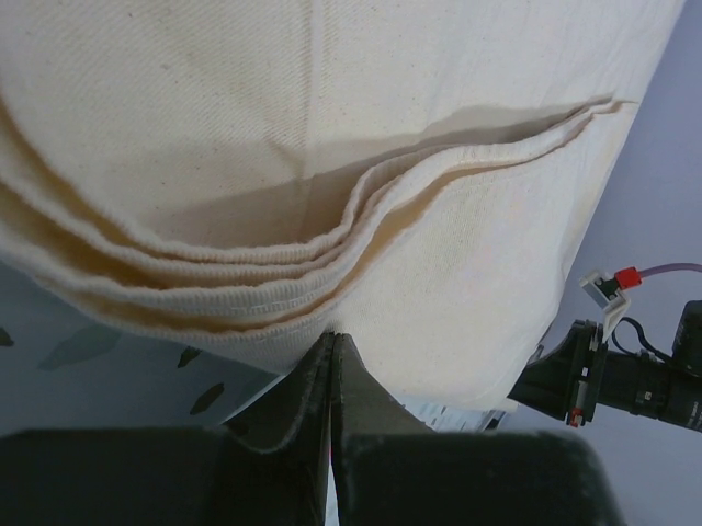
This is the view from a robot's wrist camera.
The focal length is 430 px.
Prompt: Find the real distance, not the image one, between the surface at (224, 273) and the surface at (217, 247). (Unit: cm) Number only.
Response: 1.2

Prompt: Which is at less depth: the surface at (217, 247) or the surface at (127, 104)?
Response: surface at (127, 104)

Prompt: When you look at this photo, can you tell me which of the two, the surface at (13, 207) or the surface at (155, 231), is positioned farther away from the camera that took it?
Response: surface at (155, 231)

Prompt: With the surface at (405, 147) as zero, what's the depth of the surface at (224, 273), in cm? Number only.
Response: -5.2

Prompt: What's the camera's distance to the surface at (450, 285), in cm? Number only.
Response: 19.6

